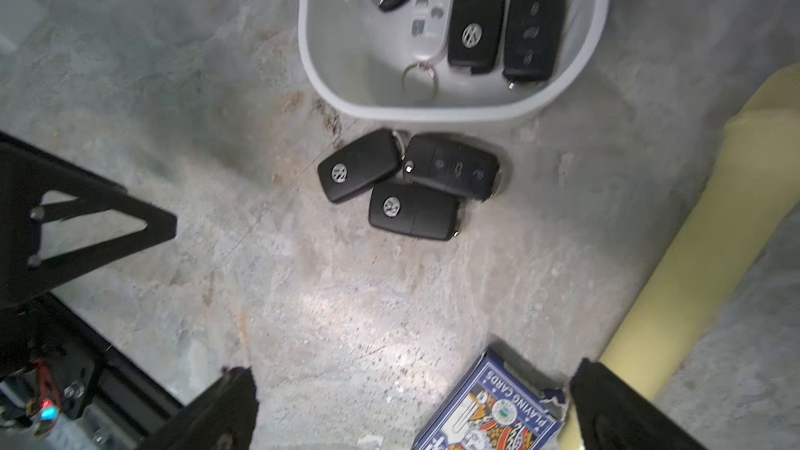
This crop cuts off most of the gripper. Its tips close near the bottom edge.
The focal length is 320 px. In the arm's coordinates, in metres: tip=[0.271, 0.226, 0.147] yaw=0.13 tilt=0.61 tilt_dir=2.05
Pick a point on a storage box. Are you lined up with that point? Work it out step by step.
Storage box: at (358, 62)
Going straight down, the gripper lands at: (455, 342)
Error right in the picture ~ -0.073 m
Error up in the picture ~ 0.199 m
Picture right, in the arm's axes = (cos(yaw), sin(yaw)) = (cos(0.13), sin(0.13)) = (0.992, 0.130)
Picture up, in the arm's axes = (-sin(yaw), cos(yaw)) = (-0.130, 0.992)
Move = error right * picture right + error up * picture up = -0.073 * (0.992, 0.130) + 0.199 * (-0.130, 0.992) = (-0.098, 0.188) m
New position = tip + move = (0.271, 0.226) + (-0.098, 0.188) = (0.173, 0.414) m
Distance to move = sqrt((-0.098)**2 + 0.188**2) = 0.212 m
Lined up (within 0.02 m)? 0.212 >= 0.02, so no
